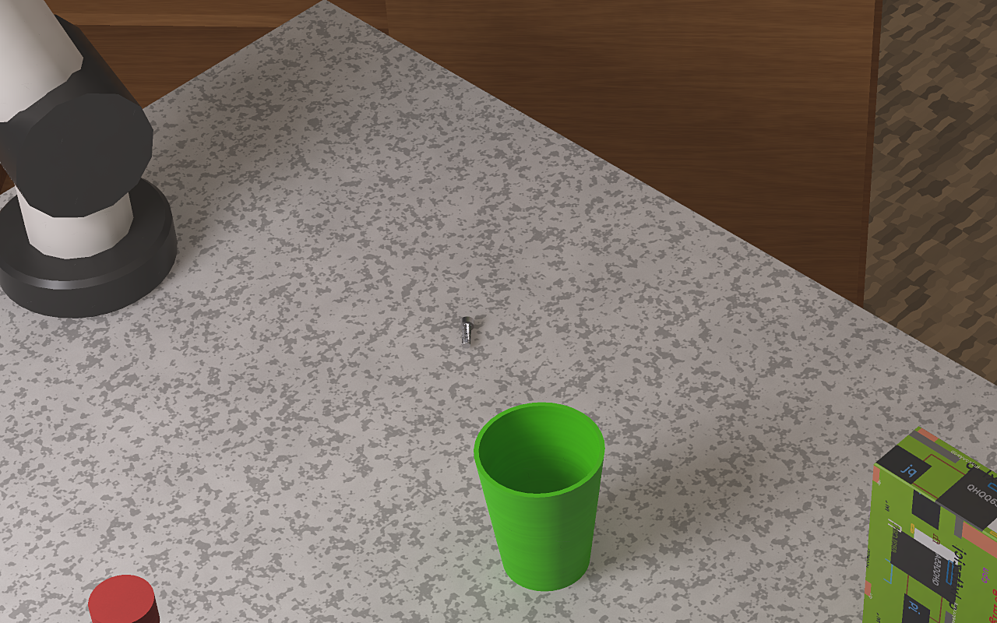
Please verify whether the lens is less than 0.83 metres from the cup @ (541, 464). Answer: no
When you look at this photo, can you tell me which of the two, the surface at (188, 153) or the surface at (36, 126), is positioned farther away from the camera that took it? Tell me briefly. Answer: The surface at (188, 153) is deeper.
what's the real distance the cup @ (541, 464) to the bolt @ (466, 330)
Roughly is fine. Tell me briefly. Answer: Roughly 0.2 metres in a straight line.
What's the distance to the bolt @ (466, 330) from the camera position? Roughly is fine. Tell me briefly. Answer: That's 1.6 metres.
